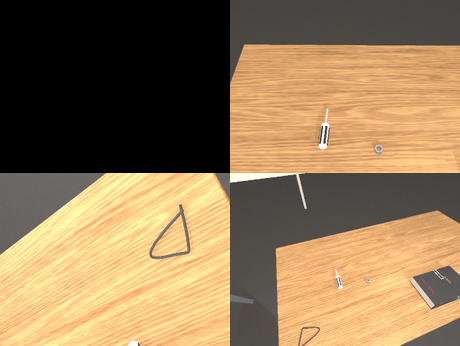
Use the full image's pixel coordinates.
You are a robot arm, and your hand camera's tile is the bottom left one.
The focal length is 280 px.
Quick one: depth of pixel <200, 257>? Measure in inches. approx. 14.8 in
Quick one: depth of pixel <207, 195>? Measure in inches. approx. 13.6 in
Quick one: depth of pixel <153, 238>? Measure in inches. approx. 15.3 in
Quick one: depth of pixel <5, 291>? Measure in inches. approx. 20.4 in
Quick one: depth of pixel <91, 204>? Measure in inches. approx. 15.8 in
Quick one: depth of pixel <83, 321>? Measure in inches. approx. 19.1 in
